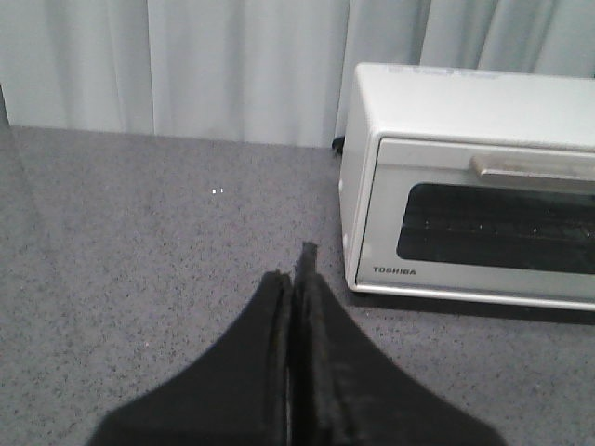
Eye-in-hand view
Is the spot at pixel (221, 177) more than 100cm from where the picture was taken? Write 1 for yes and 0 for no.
0
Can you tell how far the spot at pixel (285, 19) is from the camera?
69.6cm
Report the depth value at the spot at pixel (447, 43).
70.1cm
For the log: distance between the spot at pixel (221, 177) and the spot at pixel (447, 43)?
40.1cm
